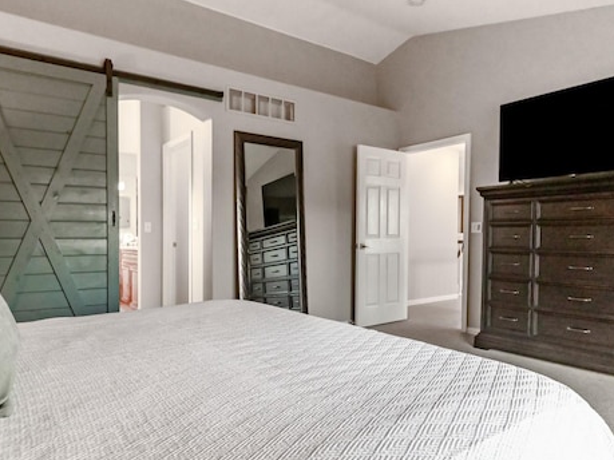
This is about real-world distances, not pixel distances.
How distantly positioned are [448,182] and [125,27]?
542 cm

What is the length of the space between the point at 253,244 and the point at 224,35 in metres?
2.09

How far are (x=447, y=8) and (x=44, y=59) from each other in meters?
3.55

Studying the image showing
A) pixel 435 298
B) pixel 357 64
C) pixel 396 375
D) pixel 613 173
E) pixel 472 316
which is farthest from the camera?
pixel 435 298

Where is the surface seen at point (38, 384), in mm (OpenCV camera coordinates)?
(-696, 400, 1070)

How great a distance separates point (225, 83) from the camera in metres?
4.01

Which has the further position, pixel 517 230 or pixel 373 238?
pixel 373 238

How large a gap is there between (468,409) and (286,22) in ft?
14.7

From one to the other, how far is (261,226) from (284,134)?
0.98m

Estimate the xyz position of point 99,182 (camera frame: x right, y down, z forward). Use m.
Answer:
(-1.59, -0.36, 3.26)

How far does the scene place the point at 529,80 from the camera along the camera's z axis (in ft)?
14.1

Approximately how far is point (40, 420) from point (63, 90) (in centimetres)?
291

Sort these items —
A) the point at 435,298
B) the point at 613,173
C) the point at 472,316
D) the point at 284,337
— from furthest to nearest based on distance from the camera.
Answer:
the point at 435,298 → the point at 472,316 → the point at 613,173 → the point at 284,337

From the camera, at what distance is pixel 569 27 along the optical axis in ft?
13.3

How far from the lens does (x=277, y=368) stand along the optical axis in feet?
4.07

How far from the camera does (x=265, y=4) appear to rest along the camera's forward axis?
4306 millimetres

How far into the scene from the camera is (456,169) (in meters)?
7.47

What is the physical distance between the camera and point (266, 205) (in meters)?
4.28

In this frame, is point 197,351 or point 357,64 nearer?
point 197,351

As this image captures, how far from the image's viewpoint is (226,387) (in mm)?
1076

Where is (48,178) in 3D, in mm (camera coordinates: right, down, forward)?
(-1854, -367, 3039)

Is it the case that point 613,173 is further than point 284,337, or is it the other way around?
point 613,173

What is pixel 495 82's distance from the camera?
455 centimetres
